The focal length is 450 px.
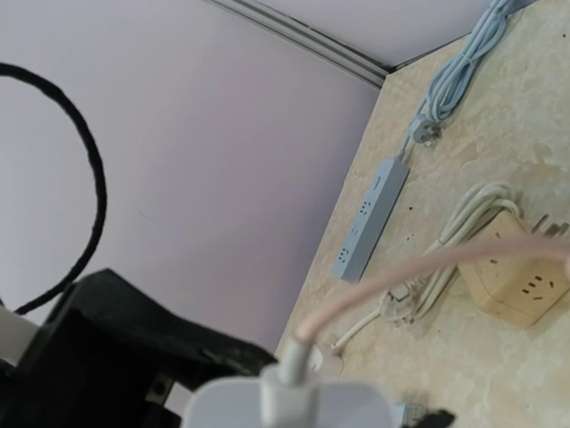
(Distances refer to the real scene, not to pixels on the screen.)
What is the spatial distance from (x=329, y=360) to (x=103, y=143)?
505 mm

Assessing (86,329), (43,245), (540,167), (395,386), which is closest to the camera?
(86,329)

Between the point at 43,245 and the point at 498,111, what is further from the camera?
the point at 43,245

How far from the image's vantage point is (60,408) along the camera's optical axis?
13.8 cm

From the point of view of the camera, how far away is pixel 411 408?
1.207ft

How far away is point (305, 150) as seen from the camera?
0.818 m

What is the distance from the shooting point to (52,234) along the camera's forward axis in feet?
2.344

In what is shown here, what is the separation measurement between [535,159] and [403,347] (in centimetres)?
22.5

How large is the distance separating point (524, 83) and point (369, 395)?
443 millimetres

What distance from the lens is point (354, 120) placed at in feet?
2.752

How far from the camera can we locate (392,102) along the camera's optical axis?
0.736 meters

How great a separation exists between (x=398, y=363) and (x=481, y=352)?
11.4cm

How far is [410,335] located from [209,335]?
1.203ft

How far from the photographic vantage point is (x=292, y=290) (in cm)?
81.5

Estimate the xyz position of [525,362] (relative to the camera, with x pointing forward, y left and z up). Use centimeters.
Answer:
(29.9, -17.9, -10.8)

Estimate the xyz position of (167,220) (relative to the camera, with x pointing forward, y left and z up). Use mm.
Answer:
(762, 192, -11)

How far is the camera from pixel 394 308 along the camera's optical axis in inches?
16.43

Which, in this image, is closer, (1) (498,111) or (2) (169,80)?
(1) (498,111)

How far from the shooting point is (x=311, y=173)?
2.690ft

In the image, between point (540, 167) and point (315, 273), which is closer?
point (540, 167)

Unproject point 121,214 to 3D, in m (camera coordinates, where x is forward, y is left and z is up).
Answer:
(0.743, 0.268, 0.000)

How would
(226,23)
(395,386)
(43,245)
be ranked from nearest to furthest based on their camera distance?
(395,386) → (43,245) → (226,23)

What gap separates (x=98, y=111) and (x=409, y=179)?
1.694 ft
